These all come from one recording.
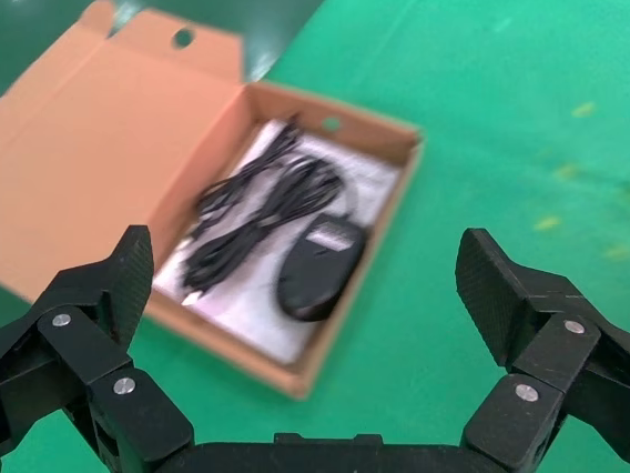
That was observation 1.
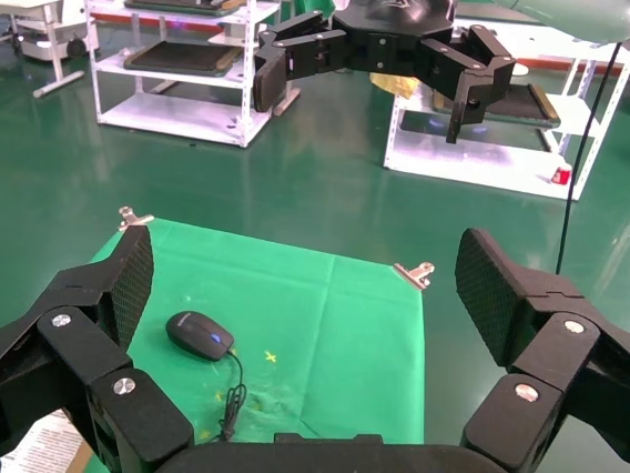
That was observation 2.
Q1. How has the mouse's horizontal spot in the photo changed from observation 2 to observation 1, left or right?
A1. Right.

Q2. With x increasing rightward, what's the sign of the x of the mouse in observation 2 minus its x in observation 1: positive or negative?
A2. Negative.

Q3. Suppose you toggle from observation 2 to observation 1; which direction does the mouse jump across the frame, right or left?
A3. Right.

